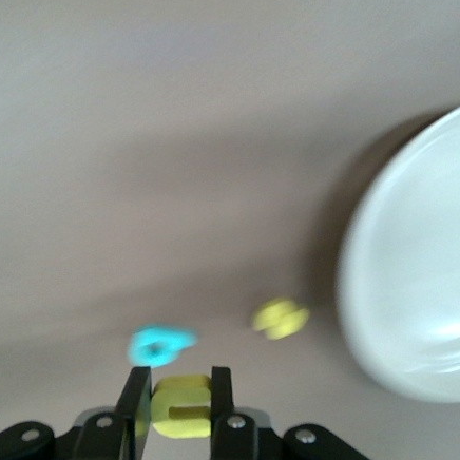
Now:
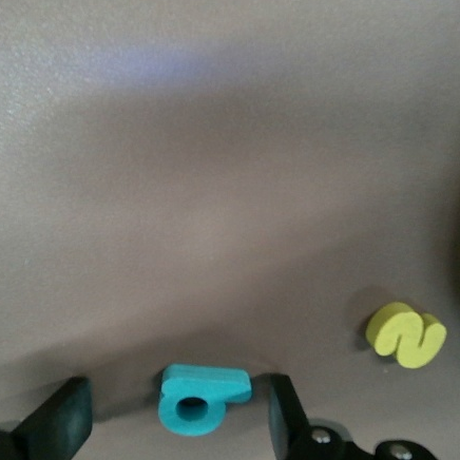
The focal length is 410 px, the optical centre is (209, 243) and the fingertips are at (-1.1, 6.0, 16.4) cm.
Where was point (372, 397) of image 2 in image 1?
[254, 356]
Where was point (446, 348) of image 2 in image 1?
[298, 329]
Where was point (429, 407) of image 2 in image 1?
[286, 365]
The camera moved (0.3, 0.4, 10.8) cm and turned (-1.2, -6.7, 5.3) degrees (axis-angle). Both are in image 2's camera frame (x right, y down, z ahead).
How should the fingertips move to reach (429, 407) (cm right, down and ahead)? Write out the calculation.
Same point in image 1: (286, 365)
Lens distortion: small
Without the rotation = (286, 365) rotated by (1.2, 6.7, -5.3) degrees = (347, 349)
Disparity in x = 347 - 429 = -82 px
Pixels from centre = 347 - 209 = 138 px
Depth = (focal length * move right - pixels from centre * move ahead) / disparity = (410 * 0.3 - 138 * 10.8) / (-82) = (123 - 1490.4) / (-82) = -1367.4 / (-82) = 16.7 cm
Right of the camera: about 9.1 cm
Down from the camera: about 6.8 cm
Offset = (right, down, depth) - fingertips = (9.1, 6.8, 16.7) - (-1.1, 6.0, 16.4) = (10.2, 0.8, 0.3) cm
Would the fingertips close on that exact spot? no
